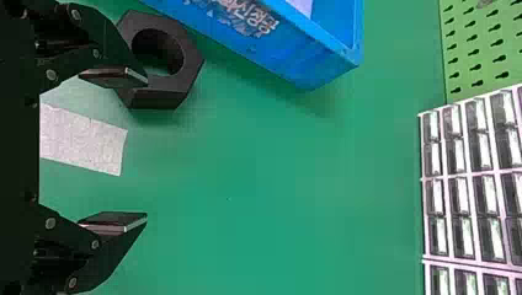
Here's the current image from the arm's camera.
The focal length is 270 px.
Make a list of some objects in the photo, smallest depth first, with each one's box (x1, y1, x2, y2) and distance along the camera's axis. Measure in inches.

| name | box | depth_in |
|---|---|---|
| white paper sheet | [41, 103, 128, 176] | 9.8 |
| black hexagonal nut | [116, 10, 204, 109] | 10.9 |
| blue plastic crate | [142, 0, 363, 90] | 13.5 |
| green perforated panel | [440, 0, 522, 102] | 27.8 |

